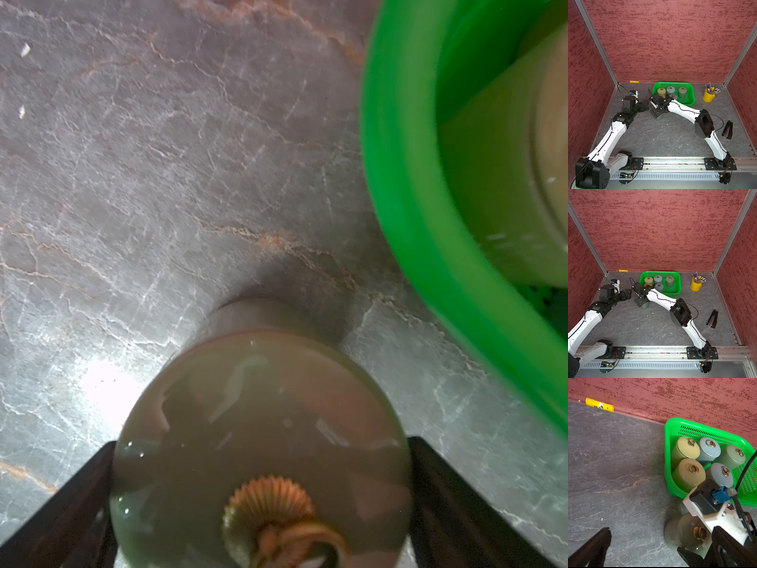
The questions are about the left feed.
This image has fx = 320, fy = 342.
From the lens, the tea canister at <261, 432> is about 8 centimeters away.
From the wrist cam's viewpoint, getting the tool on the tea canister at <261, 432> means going up.
